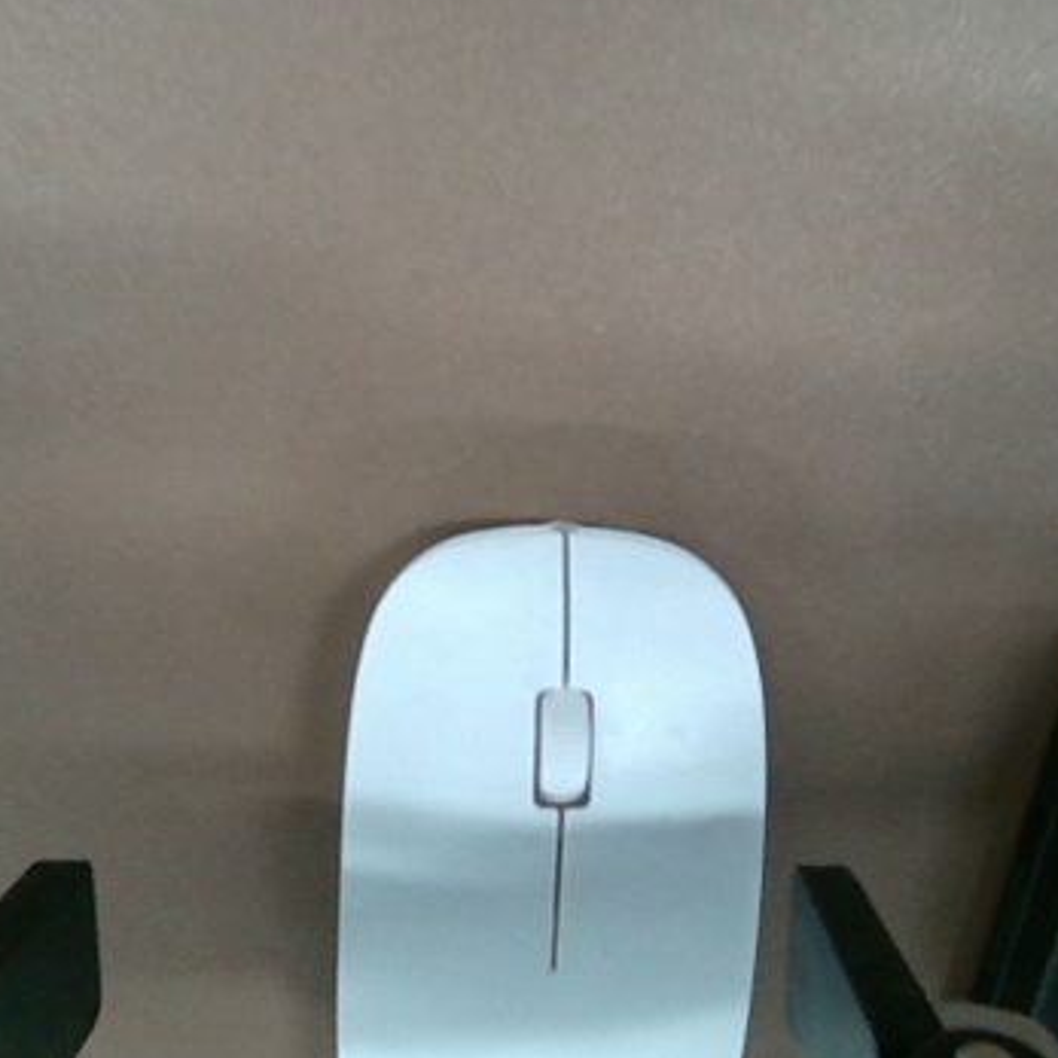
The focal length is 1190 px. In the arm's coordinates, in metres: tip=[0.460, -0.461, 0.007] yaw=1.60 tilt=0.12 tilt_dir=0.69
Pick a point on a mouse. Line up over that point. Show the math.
Mouse: pixel (553, 815)
Spot straight below the gripper: (444, 947)
Gap right in the picture ≈ 0.016 m
Gap up in the picture ≈ 0.022 m
Picture right, in the arm's axes = (cos(yaw), sin(yaw)) = (cos(1.60), sin(1.60)) = (-0.029, 1.000)
Picture up, in the arm's axes = (-sin(yaw), cos(yaw)) = (-1.000, -0.029)
Move = gap right * picture right + gap up * picture up = 0.016 * (-0.029, 1.000) + 0.022 * (-1.000, -0.029) = (-0.022, 0.015) m
Target = tip + move = (0.460, -0.461) + (-0.022, 0.015) = (0.438, -0.446) m
Length of the move = sqrt((-0.022)^2 + 0.015^2) = 0.027 m
Already lined up (within 0.02 m)? 0.027 >= 0.02, so no
